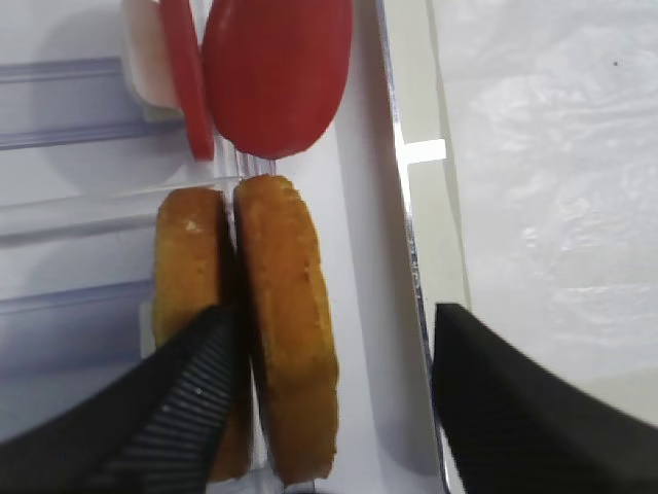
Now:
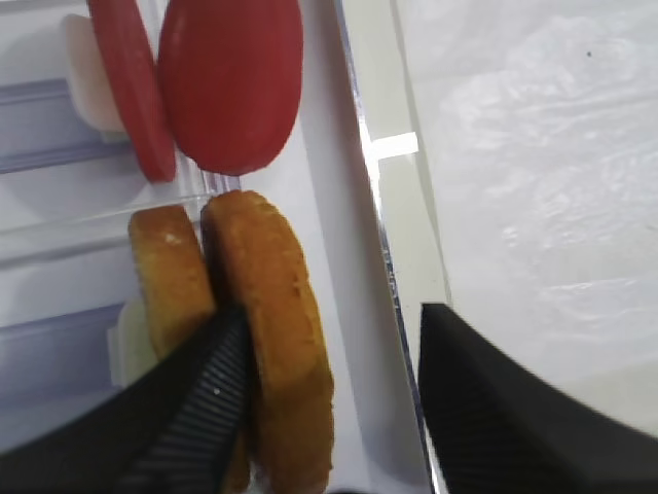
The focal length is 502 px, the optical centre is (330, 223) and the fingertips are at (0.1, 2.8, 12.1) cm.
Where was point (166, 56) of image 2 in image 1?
[211, 41]
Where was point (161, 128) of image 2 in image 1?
[205, 108]
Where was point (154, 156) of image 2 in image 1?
[203, 133]
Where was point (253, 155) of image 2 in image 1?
[292, 140]
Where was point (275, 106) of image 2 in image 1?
[320, 92]
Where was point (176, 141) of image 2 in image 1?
[215, 123]
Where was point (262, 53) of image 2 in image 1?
[312, 39]
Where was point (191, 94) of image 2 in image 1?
[235, 78]
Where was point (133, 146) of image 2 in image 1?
[184, 122]
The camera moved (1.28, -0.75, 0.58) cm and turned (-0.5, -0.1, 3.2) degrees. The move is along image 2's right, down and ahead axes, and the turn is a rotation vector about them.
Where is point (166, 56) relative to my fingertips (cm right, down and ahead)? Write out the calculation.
Match in image 1: (211, 41)
Lens distortion: small
Without the rotation = (211, 41) rotated by (0.5, 0.1, -3.2) degrees = (201, 43)
Parallax in x = 201 - 166 = 35 px
Pixels from centre = 201 - 330 = -129 px
Depth = (focal length · move right - pixels from centre · move ahead) / parallax = (502 · 1.28 - (-129) · 0.58) / 35 = (642.56 - (-74.82)) / 35 = 717.38 / 35 = 20.5 cm
Right of the camera = (x - centre x) · depth / focal length = (166 - 330) · 20.5 / 502 = -6.7 cm
Down from the camera = (y - centre y) · depth / focal length = (56 - 223) · 20.5 / 502 = -6.8 cm
Offset = (right, down, depth) - fingertips = (-6.7, -6.8, 20.5) - (0.1, 2.8, 12.1) = (-6.8, -9.6, 8.4) cm
Is that point where the fingertips would close? no
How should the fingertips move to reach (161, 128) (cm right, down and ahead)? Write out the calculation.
Match in image 1: (205, 108)
Lens distortion: small
Without the rotation = (205, 108) rotated by (0.5, 0.1, -3.2) degrees = (199, 111)
Parallax in x = 199 - 161 = 38 px
Pixels from centre = 199 - 330 = -131 px
Depth = (focal length · move right - pixels from centre · move ahead) / parallax = (502 · 1.28 - (-131) · 0.58) / 38 = (642.56 - (-75.98)) / 38 = 718.54 / 38 = 18.9 cm
Right of the camera = (x - centre x) · depth / focal length = (161 - 330) · 18.9 / 502 = -6.4 cm
Down from the camera = (y - centre y) · depth / focal length = (128 - 223) · 18.9 / 502 = -3.6 cm
Offset = (right, down, depth) - fingertips = (-6.4, -3.6, 18.9) - (0.1, 2.8, 12.1) = (-6.5, -6.4, 6.8) cm
Is that point where the fingertips would close? no
